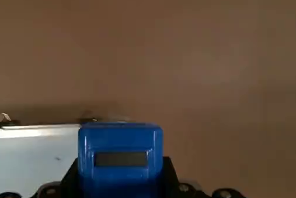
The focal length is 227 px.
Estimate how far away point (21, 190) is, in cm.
30.3
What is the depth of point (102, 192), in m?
0.128
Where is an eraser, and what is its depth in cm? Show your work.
Location: (119, 163)
Edge pixels: (78, 173), (160, 173)
Size in the image = 160 - 78 = 82 px
True size ≈ 4.7 cm
Depth = focal length · true size / size in the image = 227 · 4.7 / 82 = 13.0 cm
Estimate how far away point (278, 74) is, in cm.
33.6
